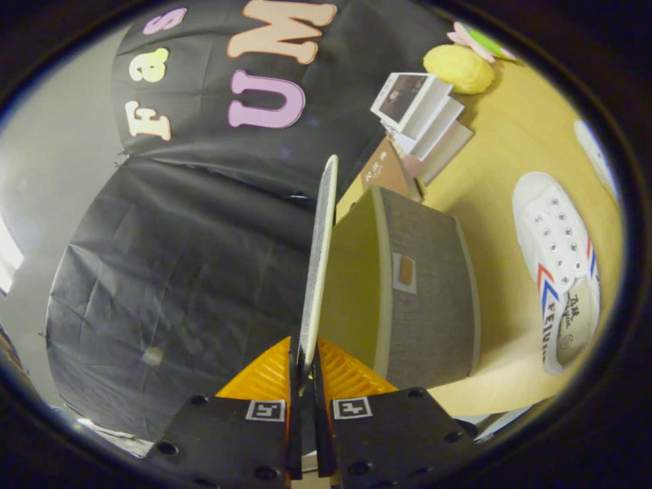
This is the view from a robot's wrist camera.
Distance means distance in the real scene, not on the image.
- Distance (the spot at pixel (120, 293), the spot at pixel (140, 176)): 81.3 centimeters
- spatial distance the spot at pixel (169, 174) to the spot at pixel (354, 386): 135.3 centimeters
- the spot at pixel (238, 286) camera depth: 85.2 centimeters
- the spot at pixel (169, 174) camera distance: 96.3 centimeters
